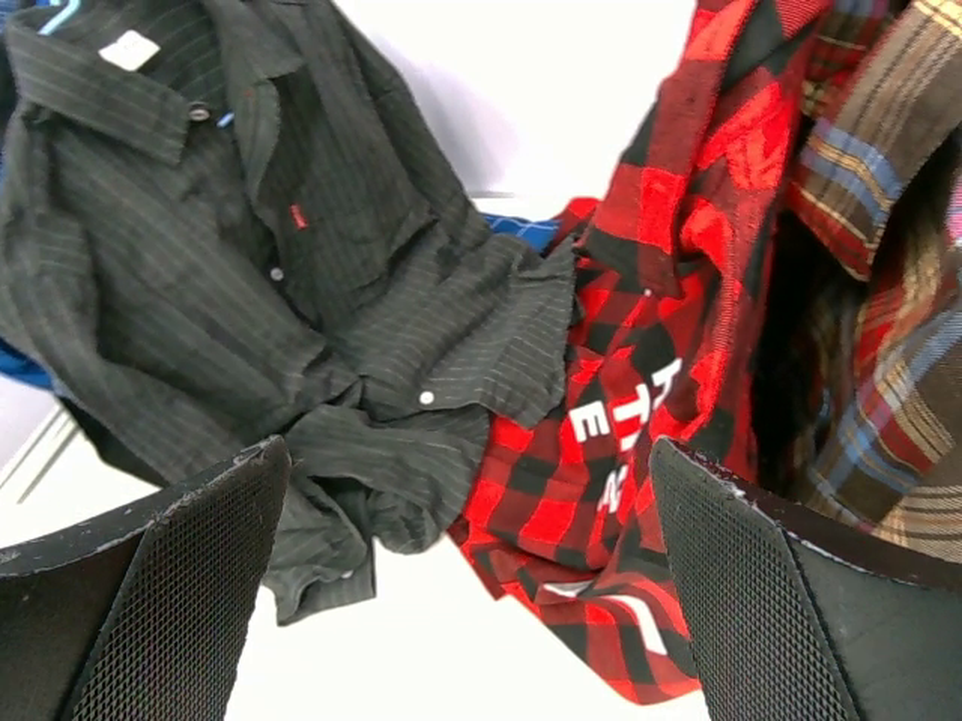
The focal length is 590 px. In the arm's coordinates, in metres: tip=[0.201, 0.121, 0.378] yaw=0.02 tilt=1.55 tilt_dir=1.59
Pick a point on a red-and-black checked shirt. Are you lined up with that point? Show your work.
Red-and-black checked shirt: pixel (559, 533)
Going straight down, the gripper lands at: (595, 700)
Error right in the picture ≈ -0.009 m
Error up in the picture ≈ 0.103 m
Picture right, in the arm's axes = (cos(yaw), sin(yaw)) = (cos(0.02), sin(0.02)) = (1.000, 0.020)
Picture up, in the arm's axes = (-sin(yaw), cos(yaw)) = (-0.020, 1.000)
Move = error right × picture right + error up × picture up = -0.009 × (1.000, 0.020) + 0.103 × (-0.020, 1.000) = (-0.011, 0.103) m
Goal = tip + move = (0.201, 0.121) + (-0.011, 0.103) = (0.190, 0.224) m
Length of the move = √((-0.011)² + 0.103²) = 0.104 m
Lined up (within 0.02 m)? 0.104 ≥ 0.02, so no
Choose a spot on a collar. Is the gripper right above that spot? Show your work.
Collar: pixel (62, 75)
Going straight down, the gripper lands at: (595, 700)
Error right in the picture ≈ -0.258 m
Error up in the picture ≈ 0.292 m
Picture right, in the arm's axes = (cos(yaw), sin(yaw)) = (cos(0.02), sin(0.02)) = (1.000, 0.020)
Picture up, in the arm's axes = (-sin(yaw), cos(yaw)) = (-0.020, 1.000)
Move = error right × picture right + error up × picture up = -0.258 × (1.000, 0.020) + 0.292 × (-0.020, 1.000) = (-0.264, 0.287) m
Goal = tip + move = (0.201, 0.121) + (-0.264, 0.287) = (-0.063, 0.408) m
Length of the move = √((-0.264)² + 0.287²) = 0.390 m
Lined up (within 0.02 m)? 0.390 ≥ 0.02, so no
